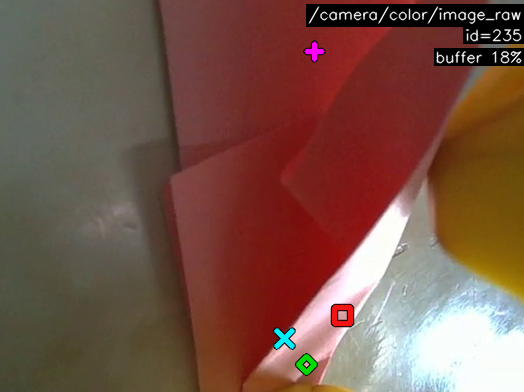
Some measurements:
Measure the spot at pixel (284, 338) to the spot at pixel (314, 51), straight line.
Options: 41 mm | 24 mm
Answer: 41 mm
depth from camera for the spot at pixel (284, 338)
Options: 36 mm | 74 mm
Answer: 74 mm
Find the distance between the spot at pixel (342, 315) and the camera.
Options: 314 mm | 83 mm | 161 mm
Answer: 83 mm
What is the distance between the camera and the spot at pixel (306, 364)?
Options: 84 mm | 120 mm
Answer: 84 mm
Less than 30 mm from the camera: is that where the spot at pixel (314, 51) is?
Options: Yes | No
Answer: No
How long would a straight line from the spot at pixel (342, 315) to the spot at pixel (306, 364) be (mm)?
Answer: 11 mm
